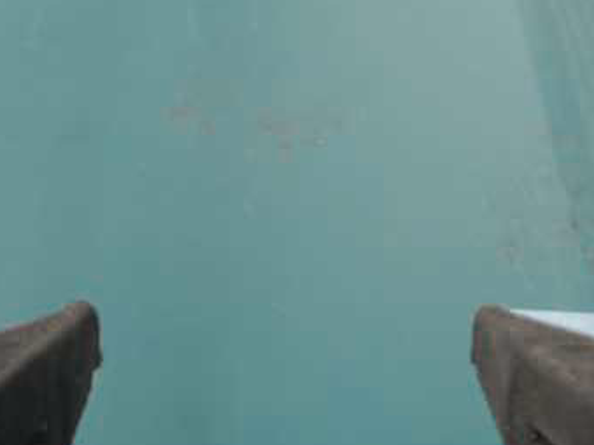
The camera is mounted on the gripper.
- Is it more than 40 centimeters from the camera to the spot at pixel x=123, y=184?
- no
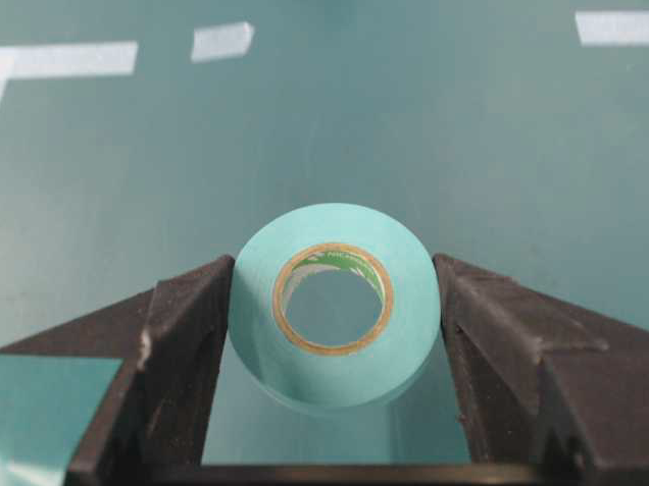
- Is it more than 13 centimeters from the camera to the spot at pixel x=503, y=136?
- yes
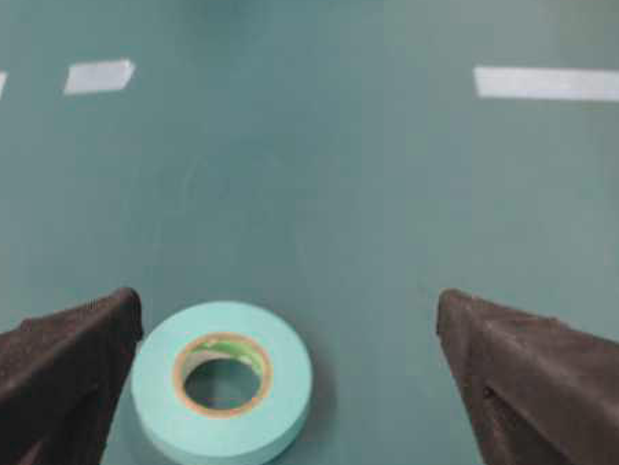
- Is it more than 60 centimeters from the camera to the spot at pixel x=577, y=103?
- no
